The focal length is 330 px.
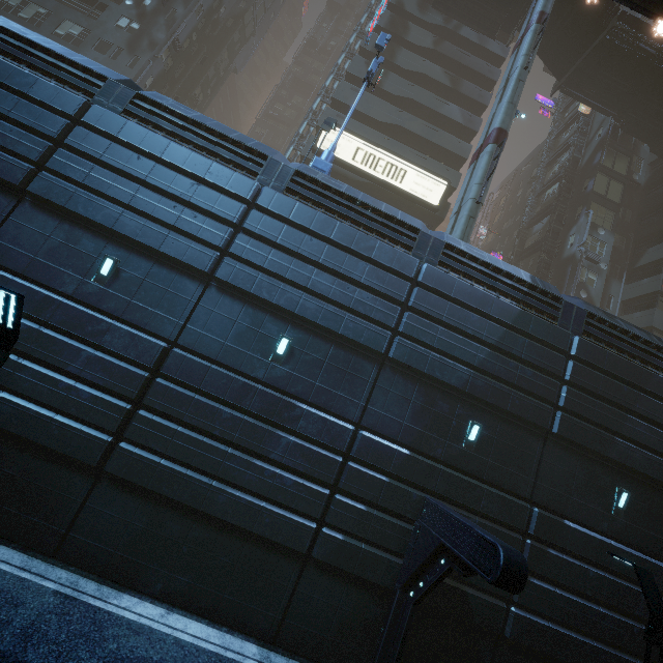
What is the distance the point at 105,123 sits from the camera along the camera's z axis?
1057 cm

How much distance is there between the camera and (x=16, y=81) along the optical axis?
34.1 feet

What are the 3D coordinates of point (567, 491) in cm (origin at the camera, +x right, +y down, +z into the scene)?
(760, 516, 1069)

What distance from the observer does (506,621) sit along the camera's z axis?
9.54 metres

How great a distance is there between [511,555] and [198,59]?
46619mm

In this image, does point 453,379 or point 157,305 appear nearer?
point 157,305

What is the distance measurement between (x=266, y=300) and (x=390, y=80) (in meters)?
27.1

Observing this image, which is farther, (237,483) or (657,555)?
(657,555)

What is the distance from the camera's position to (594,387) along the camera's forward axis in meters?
11.4

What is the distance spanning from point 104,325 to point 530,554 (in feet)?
46.4

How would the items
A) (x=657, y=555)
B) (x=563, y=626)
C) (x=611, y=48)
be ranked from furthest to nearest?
(x=611, y=48) → (x=657, y=555) → (x=563, y=626)

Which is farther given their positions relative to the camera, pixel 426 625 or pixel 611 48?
pixel 611 48

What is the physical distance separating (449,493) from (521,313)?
21.3 feet

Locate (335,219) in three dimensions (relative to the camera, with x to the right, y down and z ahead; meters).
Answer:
(0.13, -3.96, 11.69)

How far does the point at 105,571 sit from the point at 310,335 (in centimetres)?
808

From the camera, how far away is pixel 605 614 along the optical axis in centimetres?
988

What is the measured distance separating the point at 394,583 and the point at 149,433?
310 inches

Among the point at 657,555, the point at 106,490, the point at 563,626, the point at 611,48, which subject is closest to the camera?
the point at 106,490

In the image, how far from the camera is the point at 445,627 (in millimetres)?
9336

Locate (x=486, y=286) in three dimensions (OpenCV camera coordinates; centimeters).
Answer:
(567, -165, 1214)

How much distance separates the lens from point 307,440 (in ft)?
32.1

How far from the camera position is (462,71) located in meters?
29.6

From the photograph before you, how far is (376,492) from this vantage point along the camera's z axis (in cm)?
958
